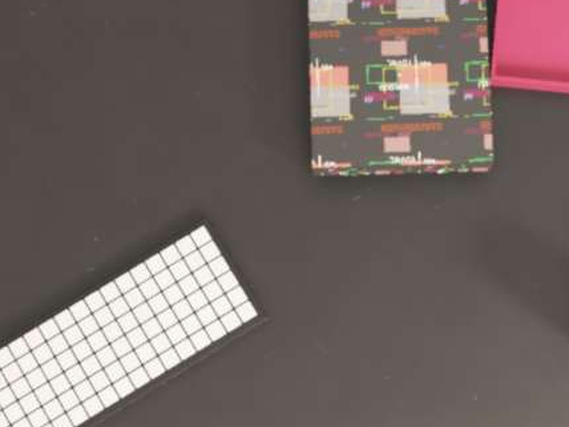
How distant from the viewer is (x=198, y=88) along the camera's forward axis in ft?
4.996

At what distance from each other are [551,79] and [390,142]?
0.201 metres

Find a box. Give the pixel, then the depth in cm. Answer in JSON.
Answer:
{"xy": [398, 37], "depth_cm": 146.2}

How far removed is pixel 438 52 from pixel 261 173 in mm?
233

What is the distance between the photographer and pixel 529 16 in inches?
59.39

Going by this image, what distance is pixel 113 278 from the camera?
148.2 cm

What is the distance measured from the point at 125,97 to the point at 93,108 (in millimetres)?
38

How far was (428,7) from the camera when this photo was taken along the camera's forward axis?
146.5 cm

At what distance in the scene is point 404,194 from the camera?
1.490 meters

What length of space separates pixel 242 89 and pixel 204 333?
0.897 feet

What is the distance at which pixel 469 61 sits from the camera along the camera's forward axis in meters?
1.453

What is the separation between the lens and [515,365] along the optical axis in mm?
1455

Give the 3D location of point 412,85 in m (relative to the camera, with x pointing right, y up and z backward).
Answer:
(0.137, 0.136, -1.453)

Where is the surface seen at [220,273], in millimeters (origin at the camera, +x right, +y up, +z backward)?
(-69, -64, -1473)

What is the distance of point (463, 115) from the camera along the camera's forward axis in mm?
1445
